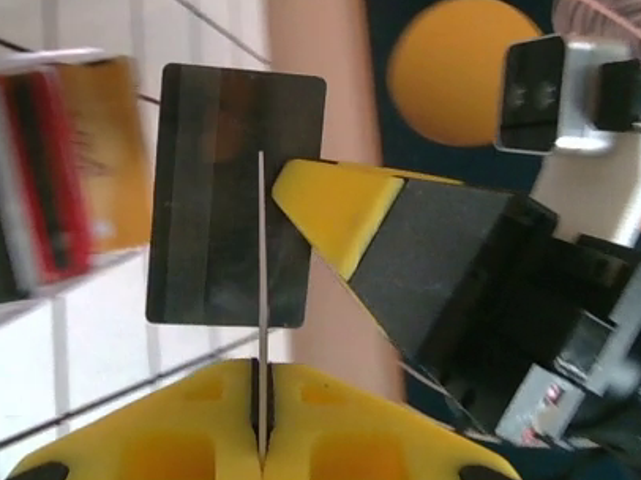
> Pushing the thin dark credit card at pixel column 223, row 116 away from the thin tan credit card at pixel column 97, row 90: left or right, camera view? Answer in JSON.
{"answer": "right"}
> If the arm must grab whichever item is horizontally nearer the left edge of the image, which does it take, the thin tan credit card at pixel column 97, row 90 or the thin dark credit card at pixel column 223, row 116? Answer in JSON.
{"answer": "the thin tan credit card"}
